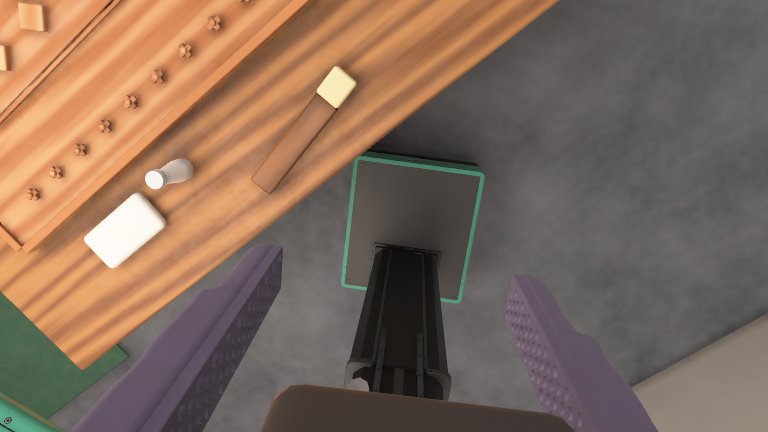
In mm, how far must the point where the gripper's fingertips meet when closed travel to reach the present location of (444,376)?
742

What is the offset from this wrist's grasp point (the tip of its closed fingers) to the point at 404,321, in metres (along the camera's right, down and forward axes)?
(0.041, 0.209, 0.858)

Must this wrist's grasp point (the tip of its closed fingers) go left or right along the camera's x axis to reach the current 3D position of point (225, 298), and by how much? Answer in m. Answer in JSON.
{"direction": "left", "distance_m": 0.046}

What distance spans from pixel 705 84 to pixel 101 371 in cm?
249.9

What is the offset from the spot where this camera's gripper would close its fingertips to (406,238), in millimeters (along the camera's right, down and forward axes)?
(66, 47, 1283)

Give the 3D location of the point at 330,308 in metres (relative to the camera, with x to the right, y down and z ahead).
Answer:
(-0.207, 0.359, 1.807)

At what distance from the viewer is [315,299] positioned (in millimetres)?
1800

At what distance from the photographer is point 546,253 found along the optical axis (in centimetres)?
168.6

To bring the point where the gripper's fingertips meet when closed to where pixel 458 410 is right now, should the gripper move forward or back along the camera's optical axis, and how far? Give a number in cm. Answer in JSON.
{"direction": "back", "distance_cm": 12.0}

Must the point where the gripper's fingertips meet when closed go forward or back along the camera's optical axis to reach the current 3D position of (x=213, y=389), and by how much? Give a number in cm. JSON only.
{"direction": "back", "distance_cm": 6.1}

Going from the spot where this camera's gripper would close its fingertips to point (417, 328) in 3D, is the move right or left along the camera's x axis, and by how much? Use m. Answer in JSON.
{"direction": "right", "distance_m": 0.068}

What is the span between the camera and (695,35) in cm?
145.6

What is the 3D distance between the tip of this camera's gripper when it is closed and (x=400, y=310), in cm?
92.6

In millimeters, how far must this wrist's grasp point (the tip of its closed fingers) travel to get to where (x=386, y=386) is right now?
697

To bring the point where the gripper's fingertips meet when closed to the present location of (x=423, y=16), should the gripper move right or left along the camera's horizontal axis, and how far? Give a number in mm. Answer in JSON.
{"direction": "right", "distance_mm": 66}

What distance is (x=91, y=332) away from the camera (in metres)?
1.060

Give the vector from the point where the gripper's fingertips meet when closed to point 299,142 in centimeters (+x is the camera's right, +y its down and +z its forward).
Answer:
(-16.5, -16.3, 72.0)

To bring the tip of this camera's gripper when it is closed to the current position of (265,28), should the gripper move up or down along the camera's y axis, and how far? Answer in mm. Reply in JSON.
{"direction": "up", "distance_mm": 351}

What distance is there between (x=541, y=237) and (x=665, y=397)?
734 millimetres

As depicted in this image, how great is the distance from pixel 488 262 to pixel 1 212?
4.601 feet
